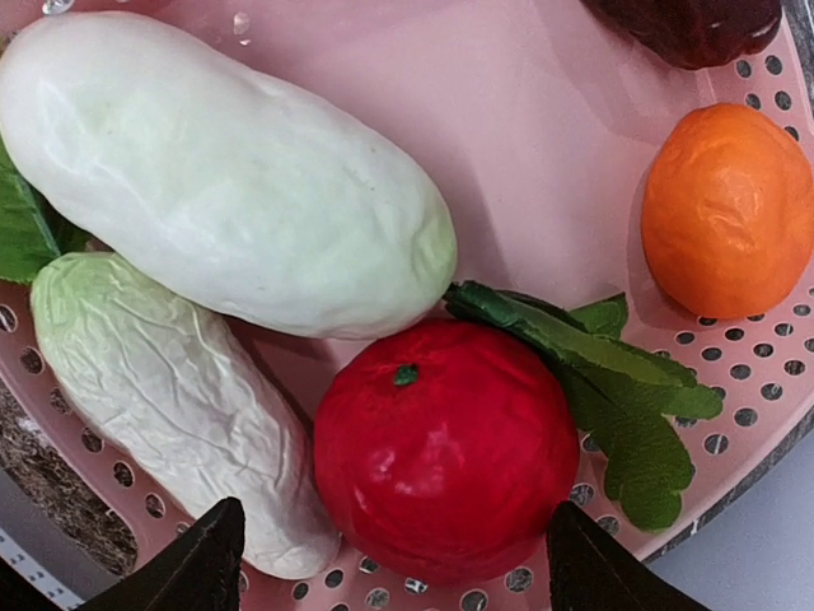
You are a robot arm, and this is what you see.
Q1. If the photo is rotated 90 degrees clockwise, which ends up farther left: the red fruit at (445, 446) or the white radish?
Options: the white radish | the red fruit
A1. the red fruit

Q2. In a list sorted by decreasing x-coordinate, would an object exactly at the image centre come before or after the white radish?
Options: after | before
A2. before

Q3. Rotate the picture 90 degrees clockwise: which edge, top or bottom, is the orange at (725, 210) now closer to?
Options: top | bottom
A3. bottom

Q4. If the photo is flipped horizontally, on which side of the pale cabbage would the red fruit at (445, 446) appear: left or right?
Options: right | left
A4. left

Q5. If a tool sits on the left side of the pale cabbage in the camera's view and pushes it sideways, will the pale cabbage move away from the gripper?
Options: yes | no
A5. no

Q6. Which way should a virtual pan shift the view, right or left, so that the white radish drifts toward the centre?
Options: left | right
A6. left

